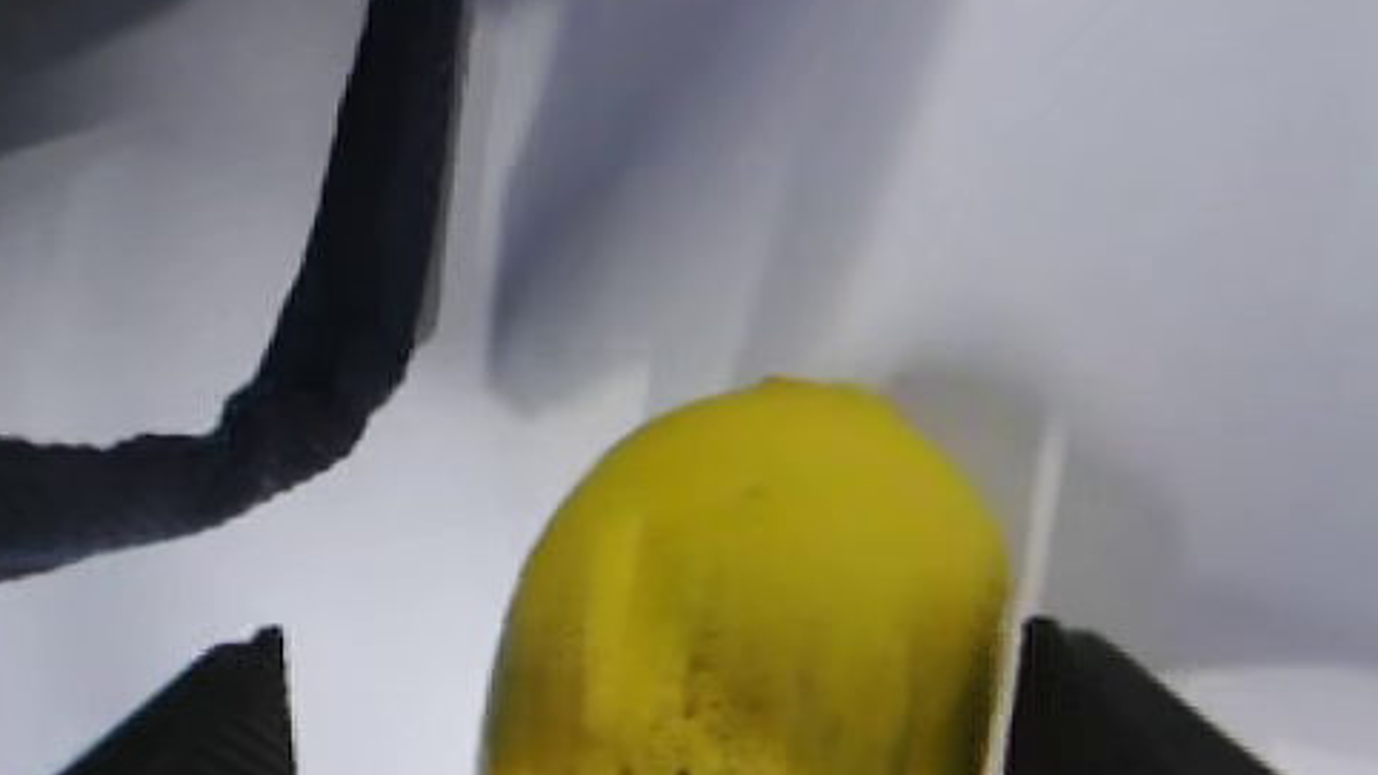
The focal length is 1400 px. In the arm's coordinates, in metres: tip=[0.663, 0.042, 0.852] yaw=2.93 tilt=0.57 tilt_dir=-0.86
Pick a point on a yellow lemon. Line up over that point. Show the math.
Yellow lemon: pixel (747, 664)
Spot straight below the gripper: (641, 728)
Error right in the picture ≈ 0.012 m
Error up in the picture ≈ 0.009 m
Picture right, in the arm's axes = (cos(yaw), sin(yaw)) = (cos(2.93), sin(2.93)) = (-0.978, 0.210)
Picture up, in the arm's axes = (-sin(yaw), cos(yaw)) = (-0.210, -0.978)
Move = error right · picture right + error up · picture up = 0.012 · (-0.978, 0.210) + 0.009 · (-0.210, -0.978) = (-0.014, -0.006) m
New position = tip + move = (0.663, 0.042) + (-0.014, -0.006) = (0.649, 0.036) m
Distance to move = √((-0.014)² + (-0.006)²) = 0.015 m
Lined up before the move (within 0.02 m)? 0.015 < 0.02, so yes
